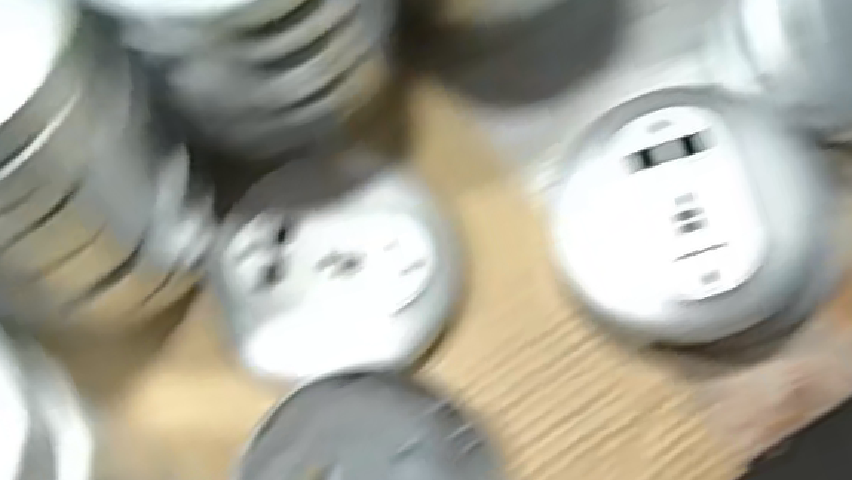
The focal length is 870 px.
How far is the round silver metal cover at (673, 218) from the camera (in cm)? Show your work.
Edge pixels: (546, 218), (834, 218)
True size ≈ 15.3 cm
Size in the image = 834 - 546 = 288 px
Distance from the camera = focal length · true size / size in the image = 870 · 15.3 / 288 = 46.2 cm
